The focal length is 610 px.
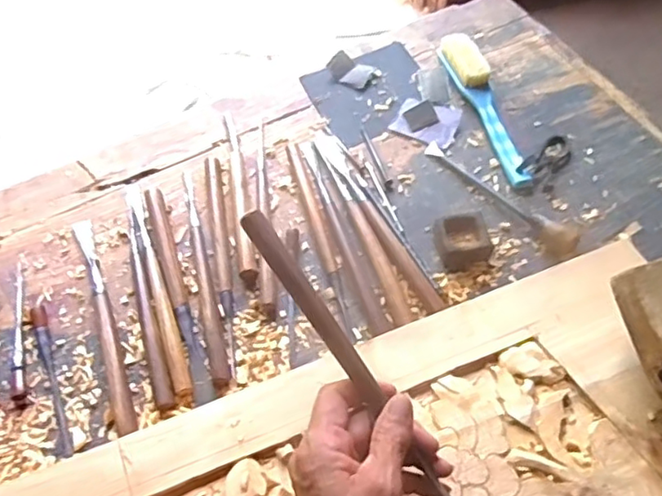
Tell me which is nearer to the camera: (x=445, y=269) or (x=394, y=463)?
(x=394, y=463)

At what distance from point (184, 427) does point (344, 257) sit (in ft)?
0.754

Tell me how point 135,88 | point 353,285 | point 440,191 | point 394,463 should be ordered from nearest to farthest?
point 394,463, point 353,285, point 440,191, point 135,88

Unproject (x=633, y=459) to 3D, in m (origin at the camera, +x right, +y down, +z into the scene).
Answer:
(0.225, 0.157, 0.461)

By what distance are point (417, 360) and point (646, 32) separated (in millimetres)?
1355

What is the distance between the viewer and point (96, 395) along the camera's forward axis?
1.807ft

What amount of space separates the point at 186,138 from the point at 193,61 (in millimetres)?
911

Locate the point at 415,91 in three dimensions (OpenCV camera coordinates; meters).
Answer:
(0.101, -0.189, 0.740)

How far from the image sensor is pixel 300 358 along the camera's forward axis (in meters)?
0.566

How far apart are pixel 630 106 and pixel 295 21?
1106 millimetres

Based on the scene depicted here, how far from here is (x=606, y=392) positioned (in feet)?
1.601

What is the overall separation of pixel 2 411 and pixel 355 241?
0.366 m

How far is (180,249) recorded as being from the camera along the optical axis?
620 mm

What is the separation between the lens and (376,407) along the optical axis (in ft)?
1.380

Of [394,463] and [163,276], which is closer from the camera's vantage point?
[394,463]

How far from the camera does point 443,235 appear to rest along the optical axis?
609 mm

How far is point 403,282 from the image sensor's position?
0.597 meters

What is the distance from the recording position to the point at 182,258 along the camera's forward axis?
61.6cm

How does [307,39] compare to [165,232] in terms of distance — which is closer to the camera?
[165,232]

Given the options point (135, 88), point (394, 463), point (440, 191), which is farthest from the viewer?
point (135, 88)

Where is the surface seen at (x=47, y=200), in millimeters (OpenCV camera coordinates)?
(-313, -53, 661)

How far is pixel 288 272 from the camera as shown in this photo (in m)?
0.424

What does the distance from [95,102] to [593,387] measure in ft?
4.258
